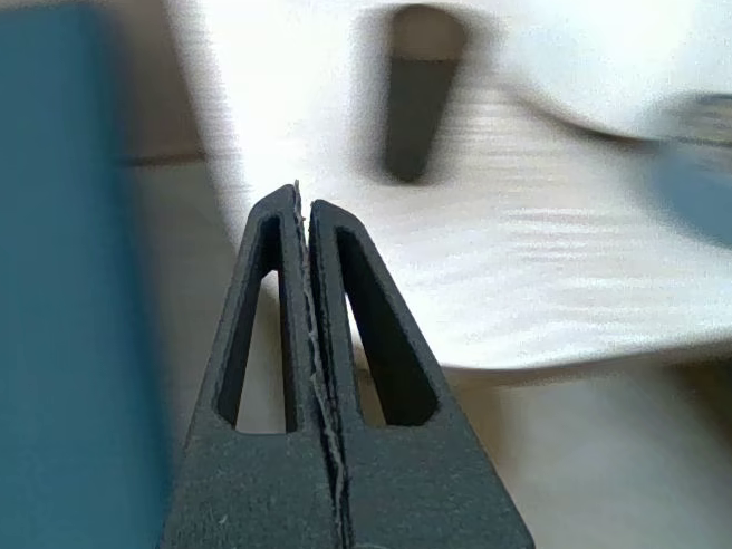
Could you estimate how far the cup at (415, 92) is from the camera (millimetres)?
492 millimeters
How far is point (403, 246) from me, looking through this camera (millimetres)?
527 millimeters
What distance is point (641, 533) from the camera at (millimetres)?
1206 millimeters
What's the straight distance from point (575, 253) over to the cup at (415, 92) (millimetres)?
158 millimeters
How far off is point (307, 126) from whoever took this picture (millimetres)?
618 millimeters
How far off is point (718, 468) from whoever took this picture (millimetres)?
1297 millimeters
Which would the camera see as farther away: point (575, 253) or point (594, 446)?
point (594, 446)
